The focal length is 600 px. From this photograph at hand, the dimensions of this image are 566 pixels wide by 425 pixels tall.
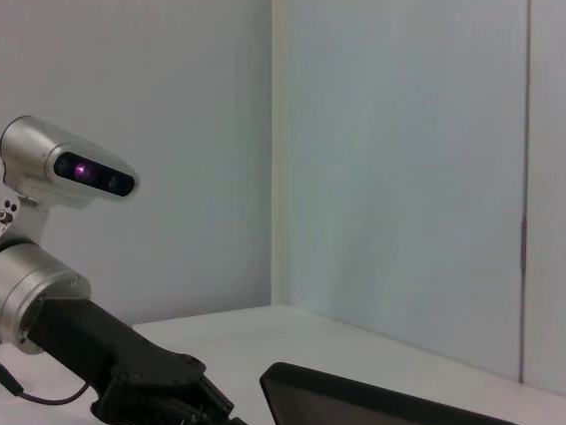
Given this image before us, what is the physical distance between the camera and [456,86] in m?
0.595

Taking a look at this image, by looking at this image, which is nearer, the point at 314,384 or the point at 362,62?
the point at 314,384

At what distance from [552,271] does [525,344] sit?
0.077m

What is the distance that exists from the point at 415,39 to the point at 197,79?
0.935 ft

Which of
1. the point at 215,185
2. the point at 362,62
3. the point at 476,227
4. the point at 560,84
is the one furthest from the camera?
the point at 215,185

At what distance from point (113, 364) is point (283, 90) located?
548 millimetres

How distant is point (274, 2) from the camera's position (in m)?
0.815

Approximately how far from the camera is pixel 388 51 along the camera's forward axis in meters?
0.663

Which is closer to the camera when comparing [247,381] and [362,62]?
[247,381]

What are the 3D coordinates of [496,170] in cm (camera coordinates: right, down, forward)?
(19.9, -4.0, 56.7)

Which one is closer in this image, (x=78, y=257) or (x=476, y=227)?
(x=476, y=227)

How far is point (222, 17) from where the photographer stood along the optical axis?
780mm

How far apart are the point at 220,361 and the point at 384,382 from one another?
175mm

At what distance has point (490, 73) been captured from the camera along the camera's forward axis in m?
0.563

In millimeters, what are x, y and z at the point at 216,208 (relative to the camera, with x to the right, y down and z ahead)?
(-91, -6, 817)

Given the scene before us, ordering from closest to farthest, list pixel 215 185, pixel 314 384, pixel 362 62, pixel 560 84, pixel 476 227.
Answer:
pixel 314 384, pixel 560 84, pixel 476 227, pixel 362 62, pixel 215 185

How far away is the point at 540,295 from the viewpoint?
0.544 metres

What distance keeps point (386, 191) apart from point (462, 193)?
0.107 m

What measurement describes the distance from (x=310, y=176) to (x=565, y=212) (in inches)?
13.79

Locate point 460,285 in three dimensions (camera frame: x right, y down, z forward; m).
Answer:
(0.181, 0.075, 0.617)

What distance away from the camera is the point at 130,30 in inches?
28.21

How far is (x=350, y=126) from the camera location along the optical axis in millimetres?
727

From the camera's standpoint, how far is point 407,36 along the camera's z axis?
639mm
